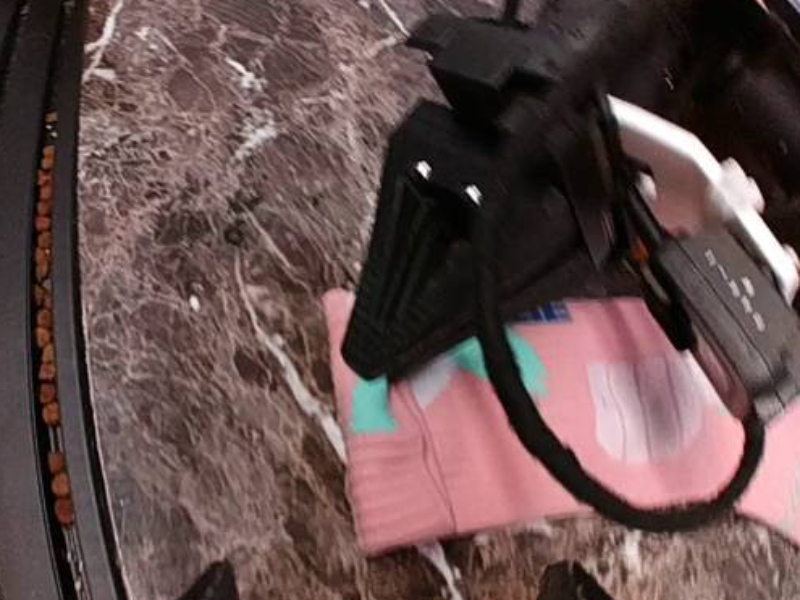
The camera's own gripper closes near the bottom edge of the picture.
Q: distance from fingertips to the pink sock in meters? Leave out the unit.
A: 0.080
